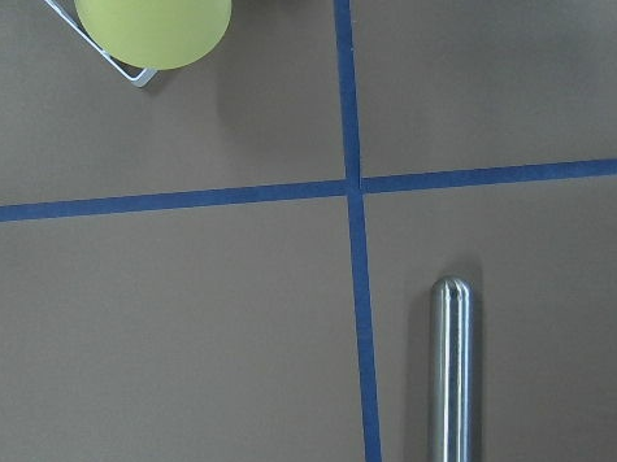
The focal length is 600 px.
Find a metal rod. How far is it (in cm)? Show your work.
Position in the image: (450, 428)
Endpoints: (428, 428), (469, 429)
Size in the image = sqrt((469 - 428)^2 + (429 - 428)^2) = 41 px
True size ≈ 2.3 cm
Distance = focal length * true size / size in the image = 600 * 2.3 / 41 = 33.7 cm
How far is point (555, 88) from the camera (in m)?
0.366
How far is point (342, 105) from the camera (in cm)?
37.2
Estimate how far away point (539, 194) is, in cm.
36.8
